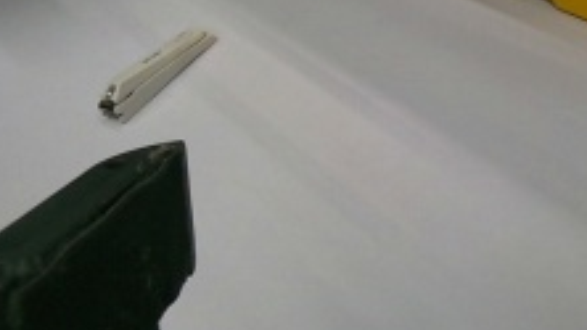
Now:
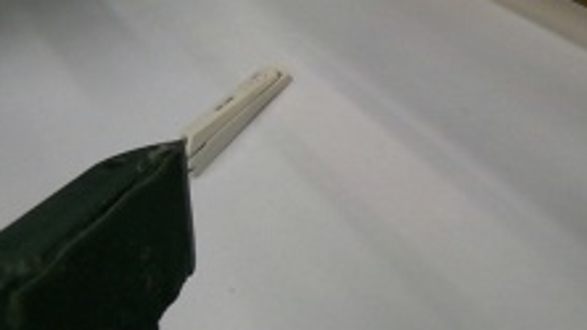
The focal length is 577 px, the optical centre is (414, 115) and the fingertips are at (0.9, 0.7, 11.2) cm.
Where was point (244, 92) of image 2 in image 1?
[170, 48]
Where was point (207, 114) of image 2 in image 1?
[134, 67]
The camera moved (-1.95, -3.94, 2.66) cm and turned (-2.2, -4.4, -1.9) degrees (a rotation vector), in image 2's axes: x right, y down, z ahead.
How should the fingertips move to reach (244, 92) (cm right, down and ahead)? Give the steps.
Same point in image 1: (170, 48)
Lens distortion: small
With the camera's turn undone = (170, 48) rotated by (2.2, 4.4, 1.9) degrees = (222, 21)
Parallax in y = 21 - 92 = -71 px
Pixels from centre = 21 - 115 = -94 px
Depth = (focal length * move down - pixels from centre * move ahead) / parallax = (577 * (-3.94) - (-94) * 2.66) / (-71) = (-2273.38 - (-250.04)) / (-71) = -2023.34 / (-71) = 28.5 cm
Right of the camera = (x - centre x) * depth / focal length = (244 - 414) * 28.5 / 577 = -8.4 cm
Down from the camera = (y - centre y) * depth / focal length = (92 - 115) * 28.5 / 577 = -1.1 cm
From the fingertips = (right, down, depth) - fingertips = (-8.4, -1.1, 28.5) - (0.9, 0.7, 11.2) = (-9.3, -1.8, 17.3) cm
If I closed now, would that point be between the fingertips? no
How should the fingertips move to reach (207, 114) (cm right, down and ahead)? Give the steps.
Same point in image 1: (134, 67)
Lens distortion: small
With the camera's turn undone = (134, 67) rotated by (2.2, 4.4, 1.9) degrees = (188, 38)
Parallax in y = 38 - 114 = -76 px
Pixels from centre = 38 - 115 = -77 px
Depth = (focal length * move down - pixels from centre * move ahead) / parallax = (577 * (-3.94) - (-77) * 2.66) / (-76) = (-2273.38 - (-204.82)) / (-76) = -2068.56 / (-76) = 27.2 cm
Right of the camera = (x - centre x) * depth / focal length = (207 - 414) * 27.2 / 577 = -9.8 cm
Down from the camera = (y - centre y) * depth / focal length = (114 - 115) * 27.2 / 577 = 0.0 cm
From the fingertips = (right, down, depth) - fingertips = (-9.8, 0.0, 27.2) - (0.9, 0.7, 11.2) = (-10.7, -0.7, 16.0) cm
If I closed now, would that point be between the fingertips? no
